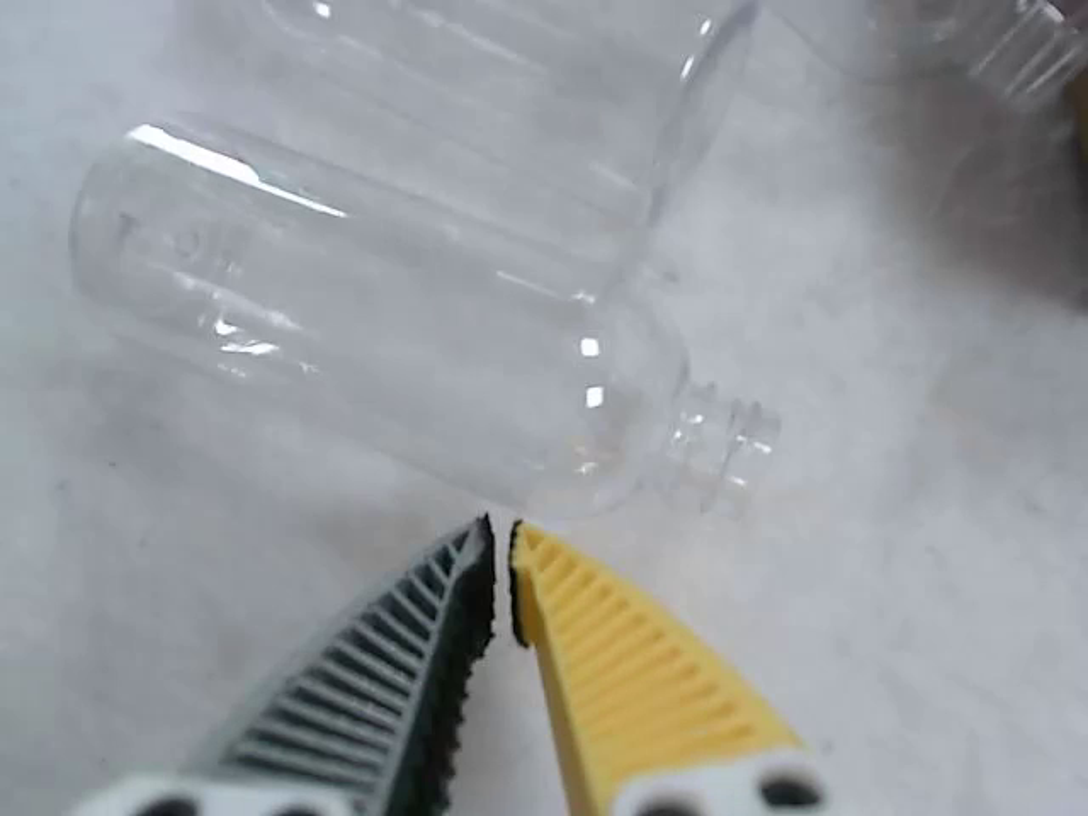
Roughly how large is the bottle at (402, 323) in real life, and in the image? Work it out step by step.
Physical size ≈ 14.7 cm
Edges: (84, 190), (755, 472)
Apparent size = √((755 - 84)² + (472 - 190)²) = 728 px
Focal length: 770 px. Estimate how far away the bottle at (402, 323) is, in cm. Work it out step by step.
Depth = focal length · physical size / apparent size = 770 · 14.7 / 728 = 15.5 cm
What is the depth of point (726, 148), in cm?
14.6
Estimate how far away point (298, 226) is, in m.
0.153
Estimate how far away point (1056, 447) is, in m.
0.136
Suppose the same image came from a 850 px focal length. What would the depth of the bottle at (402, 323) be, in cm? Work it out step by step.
Depth = focal length · physical size / apparent size = 850 · 14.7 / 728 = 17.2 cm
